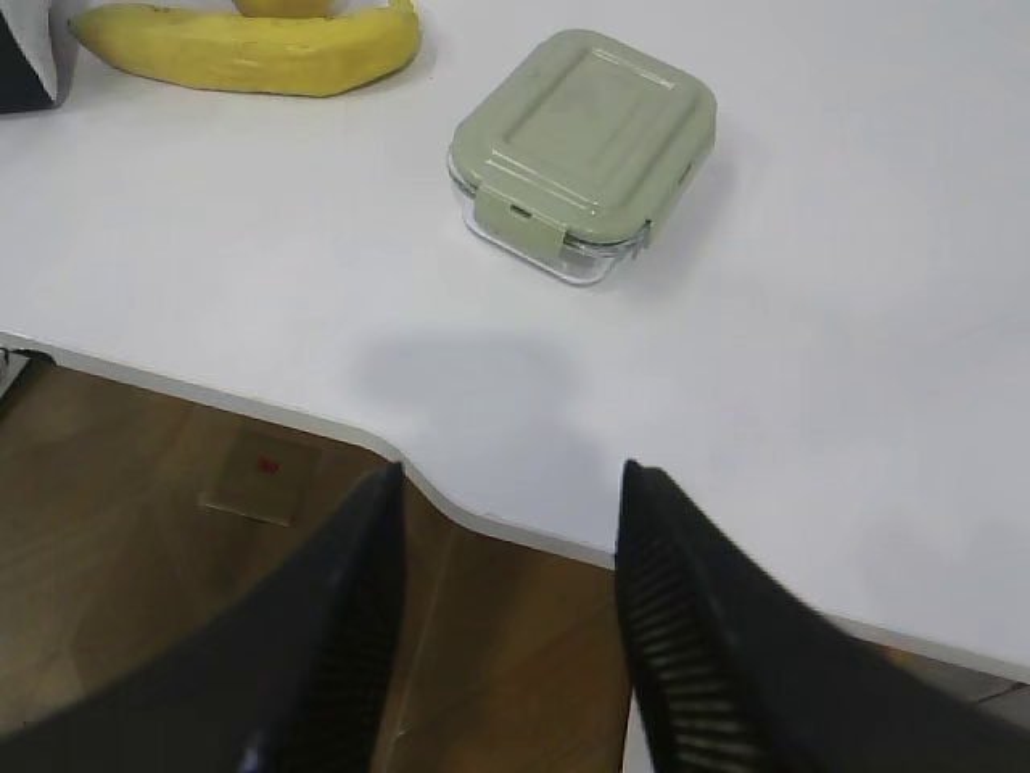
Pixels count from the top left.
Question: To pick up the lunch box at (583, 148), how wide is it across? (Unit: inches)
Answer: roughly 4 inches

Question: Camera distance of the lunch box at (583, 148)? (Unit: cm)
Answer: Looks like 38 centimetres.

